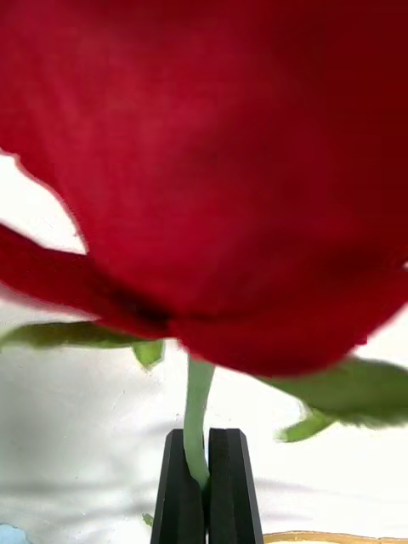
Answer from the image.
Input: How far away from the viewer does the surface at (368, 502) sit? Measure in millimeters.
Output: 132
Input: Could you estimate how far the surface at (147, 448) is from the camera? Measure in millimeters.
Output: 121
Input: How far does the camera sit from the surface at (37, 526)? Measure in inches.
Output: 5.1
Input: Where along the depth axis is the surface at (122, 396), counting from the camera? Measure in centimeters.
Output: 11.5
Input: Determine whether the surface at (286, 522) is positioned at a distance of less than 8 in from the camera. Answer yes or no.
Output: Yes
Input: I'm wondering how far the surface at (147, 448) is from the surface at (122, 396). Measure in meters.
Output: 0.023
